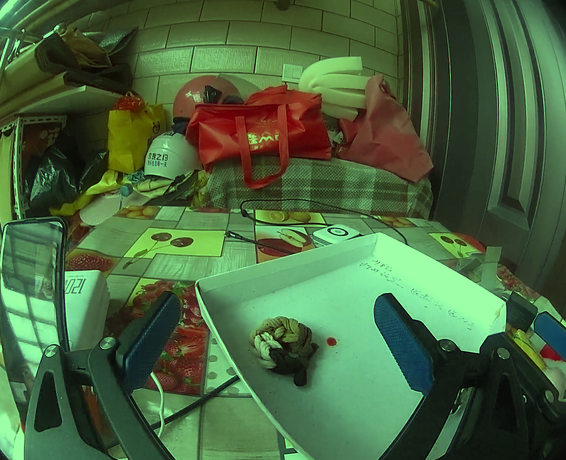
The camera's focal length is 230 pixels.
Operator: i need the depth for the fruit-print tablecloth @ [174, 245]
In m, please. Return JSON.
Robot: {"value_m": 0.350}
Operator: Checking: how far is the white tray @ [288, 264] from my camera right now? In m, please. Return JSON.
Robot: {"value_m": 0.263}
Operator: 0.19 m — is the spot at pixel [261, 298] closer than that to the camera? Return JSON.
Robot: {"value": false}
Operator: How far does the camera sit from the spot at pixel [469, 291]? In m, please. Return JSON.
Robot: {"value_m": 0.248}
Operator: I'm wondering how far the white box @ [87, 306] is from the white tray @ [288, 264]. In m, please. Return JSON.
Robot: {"value_m": 0.216}
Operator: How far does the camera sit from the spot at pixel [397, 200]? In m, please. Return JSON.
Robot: {"value_m": 0.655}
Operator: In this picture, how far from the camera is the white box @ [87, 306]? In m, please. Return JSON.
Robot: {"value_m": 0.143}
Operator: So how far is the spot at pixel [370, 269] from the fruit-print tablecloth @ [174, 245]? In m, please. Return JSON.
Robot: {"value_m": 0.310}
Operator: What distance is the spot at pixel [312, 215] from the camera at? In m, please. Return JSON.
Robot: {"value_m": 0.547}
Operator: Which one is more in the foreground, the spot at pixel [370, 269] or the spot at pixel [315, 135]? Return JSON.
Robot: {"value": "spot at pixel [370, 269]"}
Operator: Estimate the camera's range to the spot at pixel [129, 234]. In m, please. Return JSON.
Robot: {"value_m": 0.357}
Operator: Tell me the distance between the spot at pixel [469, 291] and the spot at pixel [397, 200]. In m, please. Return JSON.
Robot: {"value_m": 0.453}
